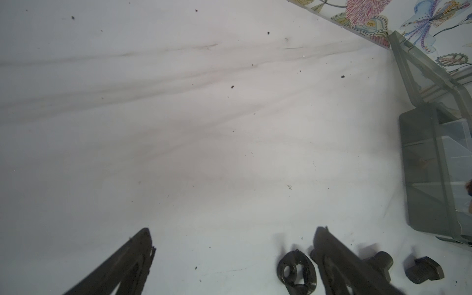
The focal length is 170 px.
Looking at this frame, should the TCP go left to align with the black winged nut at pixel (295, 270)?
No.

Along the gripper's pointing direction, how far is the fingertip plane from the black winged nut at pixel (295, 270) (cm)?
Approx. 3.0 centimetres.

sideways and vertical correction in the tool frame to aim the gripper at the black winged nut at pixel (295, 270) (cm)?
6.1 centimetres right, 9.0 centimetres down.

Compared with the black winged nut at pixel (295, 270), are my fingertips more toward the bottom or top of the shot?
Top.

